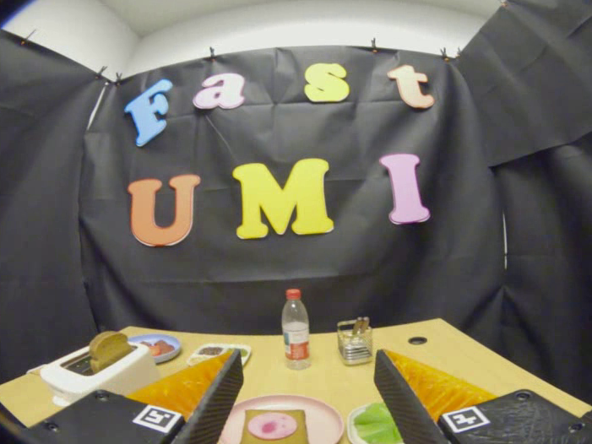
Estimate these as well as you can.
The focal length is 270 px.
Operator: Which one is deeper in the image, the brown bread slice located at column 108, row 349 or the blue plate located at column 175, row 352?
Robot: blue plate
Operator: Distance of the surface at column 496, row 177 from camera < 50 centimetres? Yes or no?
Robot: no
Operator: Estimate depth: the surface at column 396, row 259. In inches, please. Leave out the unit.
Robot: 37.7
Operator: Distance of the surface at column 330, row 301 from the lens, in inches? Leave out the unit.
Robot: 37.3
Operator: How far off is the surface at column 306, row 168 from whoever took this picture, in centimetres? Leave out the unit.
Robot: 100.0
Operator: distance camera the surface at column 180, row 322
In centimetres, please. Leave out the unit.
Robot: 91.8
